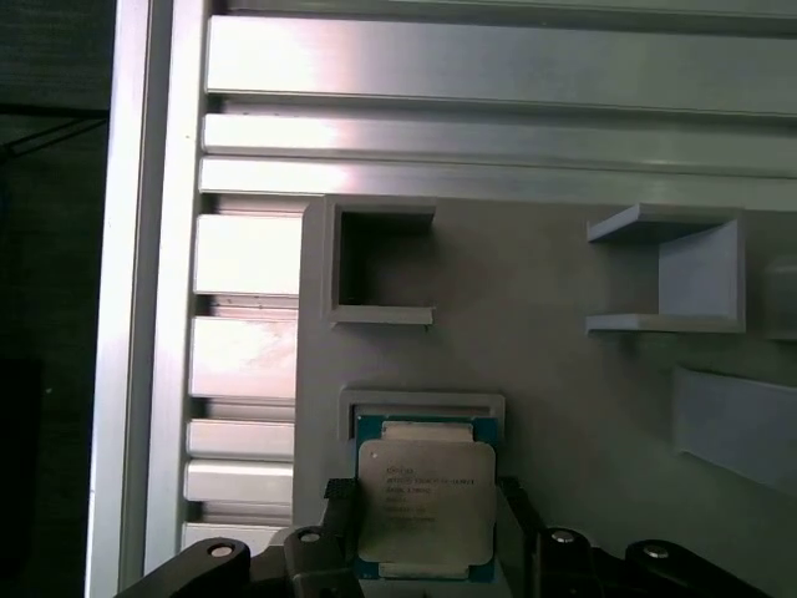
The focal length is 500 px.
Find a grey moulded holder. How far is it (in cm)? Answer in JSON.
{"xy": [699, 239], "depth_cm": 16.1}
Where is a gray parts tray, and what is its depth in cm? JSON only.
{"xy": [735, 422], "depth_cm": 15.4}
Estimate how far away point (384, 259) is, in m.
0.185
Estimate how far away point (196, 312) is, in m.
0.194
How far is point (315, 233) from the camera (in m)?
0.184
